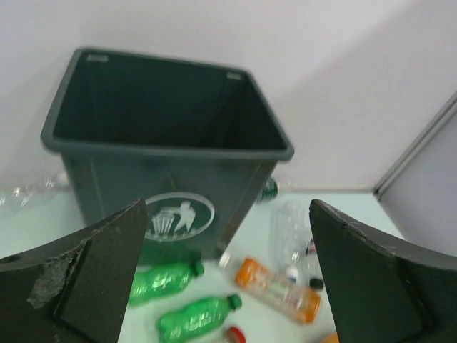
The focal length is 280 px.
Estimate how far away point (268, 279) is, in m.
0.559
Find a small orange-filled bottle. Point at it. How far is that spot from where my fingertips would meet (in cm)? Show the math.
Where the fingertips would meet: pixel (227, 206), depth ≈ 14.9 cm
Small orange-filled bottle: pixel (297, 301), depth ≈ 54.2 cm
Forward = object depth − fingertip depth = 54.2 − 14.9 = 39.3 cm
Right of the fingertips ≈ 13.2 cm
Down from the fingertips ≈ 23.3 cm
Total distance = √(forward² + right² + down²) = √(39.3² + 13.2² + 23.3²) = 47.6 cm
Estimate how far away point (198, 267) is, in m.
0.575
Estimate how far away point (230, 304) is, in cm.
53.1
